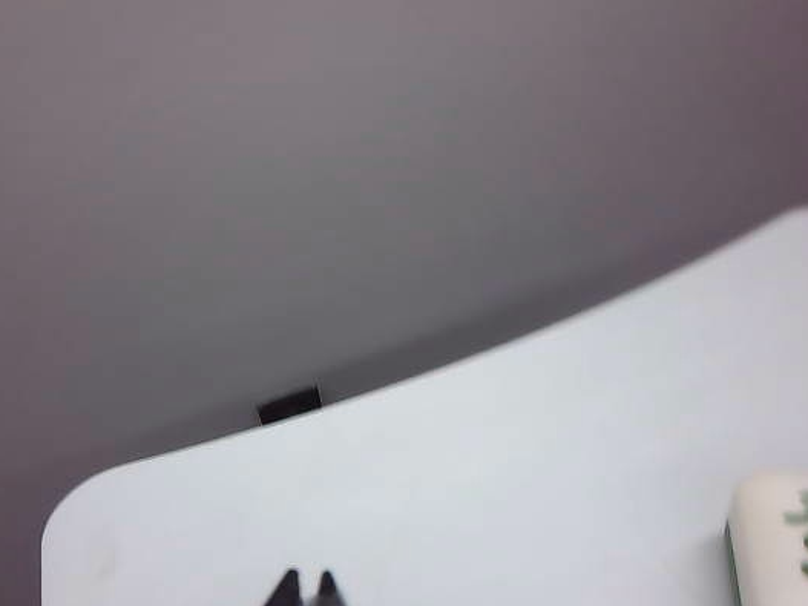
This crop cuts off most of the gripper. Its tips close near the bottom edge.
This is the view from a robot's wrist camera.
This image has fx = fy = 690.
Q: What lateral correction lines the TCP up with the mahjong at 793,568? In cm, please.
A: right 19.7
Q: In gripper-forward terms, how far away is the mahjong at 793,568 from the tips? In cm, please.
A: 15.8
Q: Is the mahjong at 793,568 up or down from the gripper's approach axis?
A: down
